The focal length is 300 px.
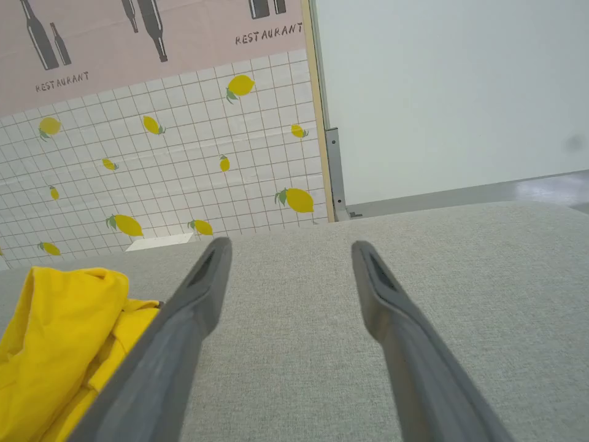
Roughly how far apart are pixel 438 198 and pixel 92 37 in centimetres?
119.2

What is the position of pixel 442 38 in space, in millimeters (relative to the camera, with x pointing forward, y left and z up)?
(885, -431, 532)

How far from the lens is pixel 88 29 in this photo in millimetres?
742

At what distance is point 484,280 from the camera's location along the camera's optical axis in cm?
28.6

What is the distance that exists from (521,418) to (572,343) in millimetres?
81

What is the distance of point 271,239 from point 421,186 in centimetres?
84.3

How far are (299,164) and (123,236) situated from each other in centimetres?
66.3

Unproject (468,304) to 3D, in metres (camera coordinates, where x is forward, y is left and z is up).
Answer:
(0.262, -0.147, -0.070)

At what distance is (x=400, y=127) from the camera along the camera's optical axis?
100.5 centimetres

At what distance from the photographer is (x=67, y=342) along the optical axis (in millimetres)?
180

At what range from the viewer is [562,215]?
1.251 ft

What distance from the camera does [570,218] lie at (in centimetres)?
37.3

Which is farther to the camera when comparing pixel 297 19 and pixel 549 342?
pixel 297 19

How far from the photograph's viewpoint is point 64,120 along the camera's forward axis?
0.845 meters

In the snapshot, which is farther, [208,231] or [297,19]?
[208,231]

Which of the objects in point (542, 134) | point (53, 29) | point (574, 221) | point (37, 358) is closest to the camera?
point (37, 358)

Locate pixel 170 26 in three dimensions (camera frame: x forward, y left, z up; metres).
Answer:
(0.745, 0.316, 0.497)

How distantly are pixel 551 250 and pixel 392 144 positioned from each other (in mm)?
773

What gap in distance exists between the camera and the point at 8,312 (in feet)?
1.164

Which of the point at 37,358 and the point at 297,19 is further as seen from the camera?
the point at 297,19

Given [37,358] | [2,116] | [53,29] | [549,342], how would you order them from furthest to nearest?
1. [2,116]
2. [53,29]
3. [549,342]
4. [37,358]

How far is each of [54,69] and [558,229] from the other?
114.1cm

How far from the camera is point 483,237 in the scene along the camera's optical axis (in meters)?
0.354
